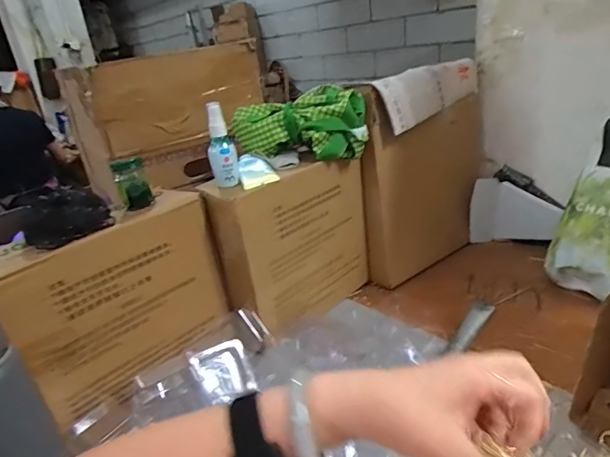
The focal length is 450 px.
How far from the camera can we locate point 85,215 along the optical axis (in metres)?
0.576

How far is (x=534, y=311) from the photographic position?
2.462ft

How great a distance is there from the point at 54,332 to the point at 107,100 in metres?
0.398

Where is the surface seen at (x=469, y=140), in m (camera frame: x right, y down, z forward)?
(0.347, -0.186, 0.934)

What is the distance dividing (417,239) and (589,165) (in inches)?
12.52

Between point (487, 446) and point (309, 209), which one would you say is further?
point (309, 209)

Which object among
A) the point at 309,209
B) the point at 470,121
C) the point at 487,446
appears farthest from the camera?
the point at 470,121

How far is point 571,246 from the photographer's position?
0.741 meters

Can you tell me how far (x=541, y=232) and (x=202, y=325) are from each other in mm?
720

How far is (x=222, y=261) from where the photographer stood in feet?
2.291

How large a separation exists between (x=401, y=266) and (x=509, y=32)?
0.509 m

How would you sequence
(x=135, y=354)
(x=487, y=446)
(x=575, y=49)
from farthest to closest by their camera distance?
1. (x=575, y=49)
2. (x=135, y=354)
3. (x=487, y=446)

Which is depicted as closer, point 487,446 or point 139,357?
point 487,446

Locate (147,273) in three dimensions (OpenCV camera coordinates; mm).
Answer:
(-216, 62, 614)

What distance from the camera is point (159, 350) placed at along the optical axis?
0.643 meters

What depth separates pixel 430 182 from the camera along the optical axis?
2.845 feet

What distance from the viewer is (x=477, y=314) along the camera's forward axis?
0.692 metres

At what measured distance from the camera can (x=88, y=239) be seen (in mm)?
548

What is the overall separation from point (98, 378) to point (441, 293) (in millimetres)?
576

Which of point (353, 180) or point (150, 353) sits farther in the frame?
point (353, 180)

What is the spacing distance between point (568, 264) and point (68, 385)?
77.3 centimetres

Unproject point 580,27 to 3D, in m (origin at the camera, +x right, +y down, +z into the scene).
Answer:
(0.489, -0.358, 0.783)

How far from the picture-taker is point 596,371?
0.476 meters
